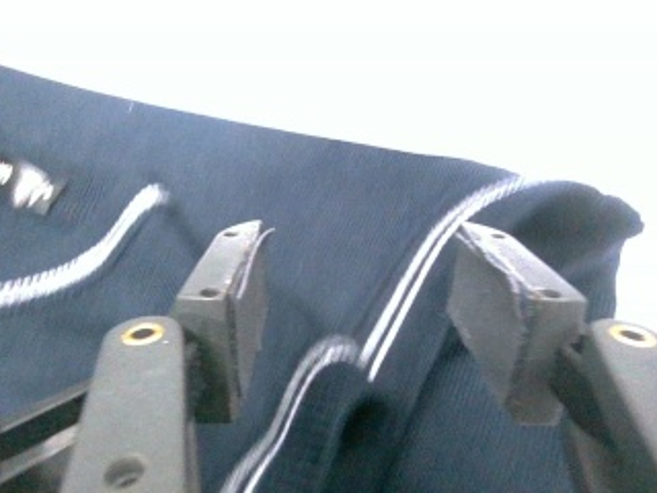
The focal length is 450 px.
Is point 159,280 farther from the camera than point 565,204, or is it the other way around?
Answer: point 159,280
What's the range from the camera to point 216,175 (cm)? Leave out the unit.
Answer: 19.3
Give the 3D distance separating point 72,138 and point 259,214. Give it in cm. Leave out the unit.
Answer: 11.1
